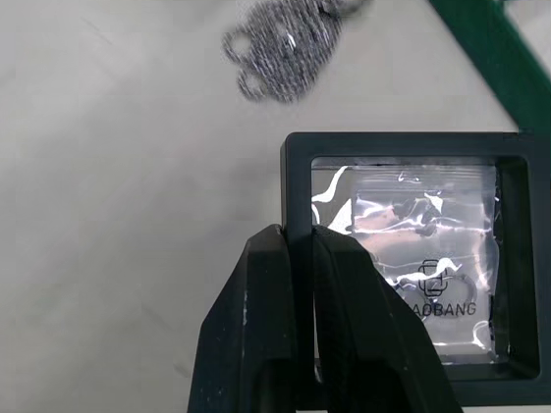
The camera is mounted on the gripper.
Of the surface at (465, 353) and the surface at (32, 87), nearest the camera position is the surface at (465, 353).
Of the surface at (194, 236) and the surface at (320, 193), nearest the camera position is the surface at (320, 193).
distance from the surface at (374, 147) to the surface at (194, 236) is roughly 72 millimeters
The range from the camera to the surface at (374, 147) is 94 millimeters.
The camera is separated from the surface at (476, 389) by 89 millimeters.
